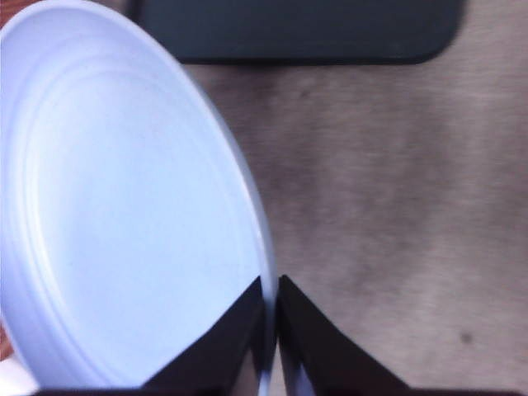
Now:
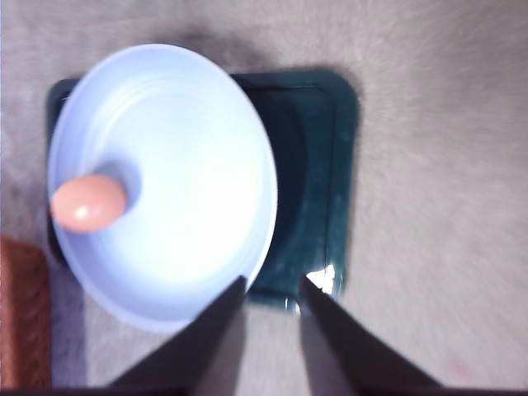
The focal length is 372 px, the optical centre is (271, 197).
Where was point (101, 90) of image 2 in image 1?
out of view
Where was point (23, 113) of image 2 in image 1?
out of view
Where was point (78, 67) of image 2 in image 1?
out of view
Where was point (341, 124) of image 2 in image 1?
out of view
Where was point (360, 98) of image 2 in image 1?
out of view
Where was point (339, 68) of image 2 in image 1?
out of view
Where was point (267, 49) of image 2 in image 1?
out of view
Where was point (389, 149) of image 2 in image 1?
out of view
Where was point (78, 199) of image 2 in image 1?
out of view
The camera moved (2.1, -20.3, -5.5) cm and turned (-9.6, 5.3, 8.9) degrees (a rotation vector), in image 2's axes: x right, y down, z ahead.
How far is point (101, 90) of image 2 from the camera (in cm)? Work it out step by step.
Match in image 1: out of view, so can't triangulate
Depth by eye: about 28.0 cm
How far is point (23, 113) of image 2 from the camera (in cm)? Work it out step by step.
Match in image 1: out of view, so can't triangulate
Depth by eye: about 34.7 cm
